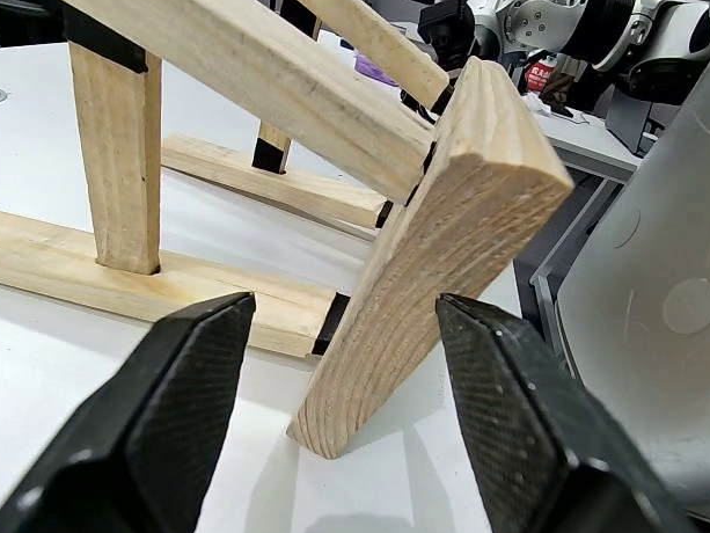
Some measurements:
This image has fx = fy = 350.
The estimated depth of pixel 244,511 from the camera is 0.128 meters.
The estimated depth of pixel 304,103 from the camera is 0.099 meters.
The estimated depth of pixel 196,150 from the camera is 0.319 meters.
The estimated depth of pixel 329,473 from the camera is 0.146 meters.
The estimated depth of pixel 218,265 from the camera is 0.196 meters.
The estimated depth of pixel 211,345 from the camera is 0.075 meters.
